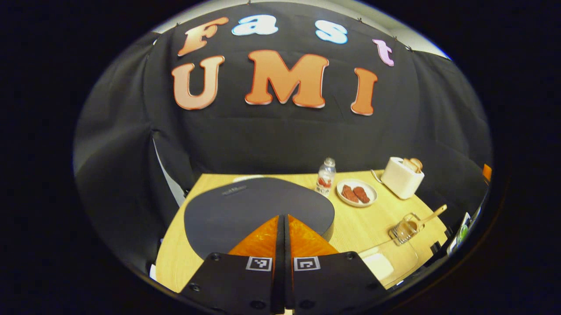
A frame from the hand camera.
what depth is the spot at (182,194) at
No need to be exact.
Approx. 82 centimetres.
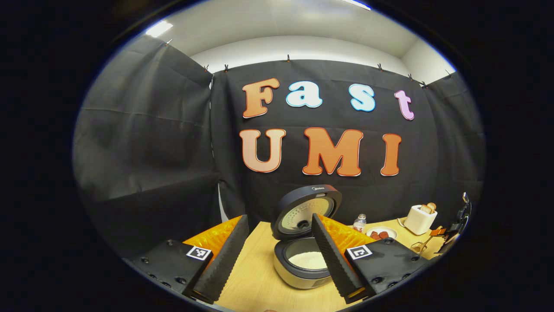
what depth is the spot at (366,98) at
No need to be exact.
Approx. 70 centimetres.
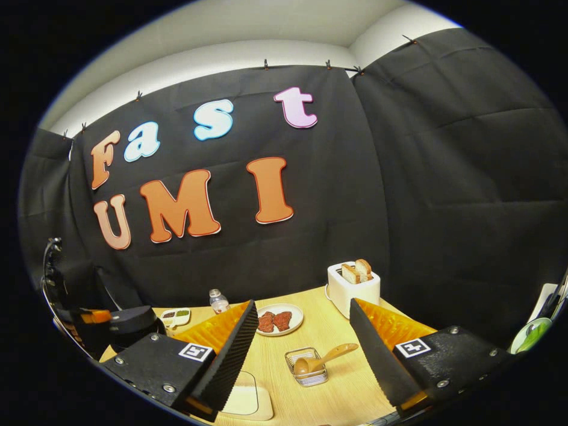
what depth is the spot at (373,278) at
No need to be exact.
Approx. 49 centimetres.
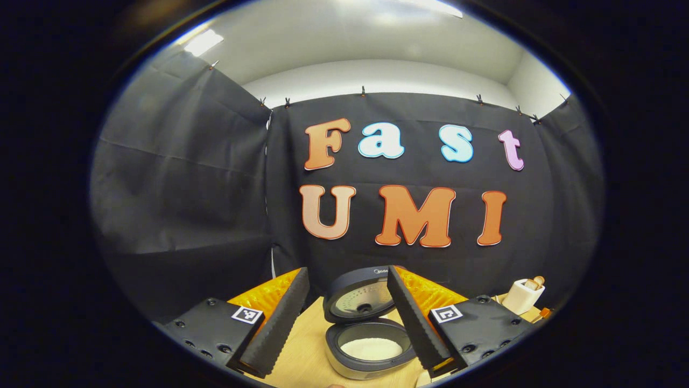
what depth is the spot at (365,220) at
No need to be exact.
Approx. 79 centimetres.
